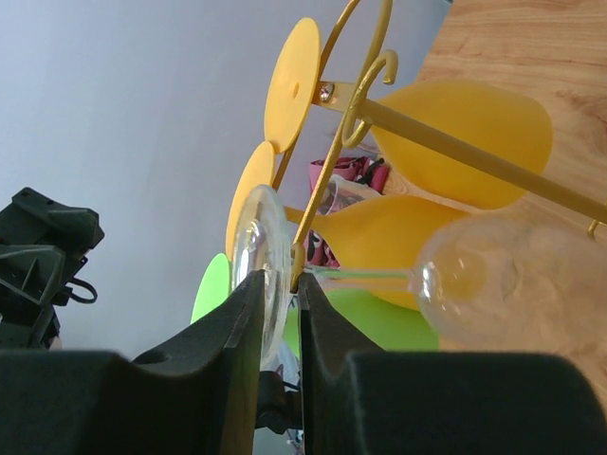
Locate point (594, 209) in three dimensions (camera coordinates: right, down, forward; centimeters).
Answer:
(17.3, -1.0, 24.2)

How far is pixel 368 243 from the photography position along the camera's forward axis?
0.264 meters

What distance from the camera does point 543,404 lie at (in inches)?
1.23

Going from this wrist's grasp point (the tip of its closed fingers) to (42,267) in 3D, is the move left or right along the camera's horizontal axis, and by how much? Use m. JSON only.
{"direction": "left", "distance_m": 0.246}

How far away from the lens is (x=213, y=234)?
0.879m

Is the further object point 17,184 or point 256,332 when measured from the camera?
point 17,184

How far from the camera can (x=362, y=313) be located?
11.98 inches

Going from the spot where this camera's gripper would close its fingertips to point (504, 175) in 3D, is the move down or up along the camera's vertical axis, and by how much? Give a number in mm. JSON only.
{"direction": "up", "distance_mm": 47}

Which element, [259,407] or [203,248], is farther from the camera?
[203,248]

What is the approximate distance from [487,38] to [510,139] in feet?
1.530

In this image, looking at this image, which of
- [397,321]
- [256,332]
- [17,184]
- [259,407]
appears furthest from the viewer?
[17,184]

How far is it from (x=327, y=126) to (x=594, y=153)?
1.641ft

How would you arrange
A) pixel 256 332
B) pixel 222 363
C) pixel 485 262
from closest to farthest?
pixel 222 363
pixel 256 332
pixel 485 262

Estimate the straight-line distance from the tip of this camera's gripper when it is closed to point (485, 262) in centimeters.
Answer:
12.6

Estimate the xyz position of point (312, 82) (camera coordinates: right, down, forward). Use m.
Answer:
(0.004, -0.071, 0.201)

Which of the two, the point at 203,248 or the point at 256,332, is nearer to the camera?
the point at 256,332

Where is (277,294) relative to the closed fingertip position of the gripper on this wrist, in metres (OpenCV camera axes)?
(-0.002, 0.006, 0.001)

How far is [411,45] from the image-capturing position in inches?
31.43

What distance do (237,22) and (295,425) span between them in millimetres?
699

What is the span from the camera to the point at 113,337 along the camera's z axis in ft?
3.062

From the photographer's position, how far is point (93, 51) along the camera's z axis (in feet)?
2.239

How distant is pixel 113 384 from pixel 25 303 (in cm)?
57.1

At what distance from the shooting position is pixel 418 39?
2.613 ft

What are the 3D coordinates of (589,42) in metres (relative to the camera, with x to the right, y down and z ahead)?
(0.320, -0.208, 0.454)

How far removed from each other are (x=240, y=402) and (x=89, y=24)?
30.41 inches

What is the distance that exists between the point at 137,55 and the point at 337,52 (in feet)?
1.191

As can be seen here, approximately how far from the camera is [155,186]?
0.806 metres
